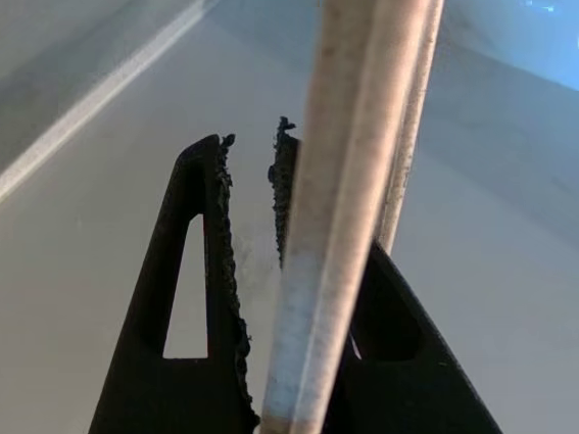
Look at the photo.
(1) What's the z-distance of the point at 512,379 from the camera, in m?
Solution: About 0.38 m from the camera.
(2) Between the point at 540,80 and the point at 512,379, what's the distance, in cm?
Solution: roughly 35 cm
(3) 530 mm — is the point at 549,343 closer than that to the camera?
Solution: yes
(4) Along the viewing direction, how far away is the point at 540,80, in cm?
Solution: 64 cm or so.
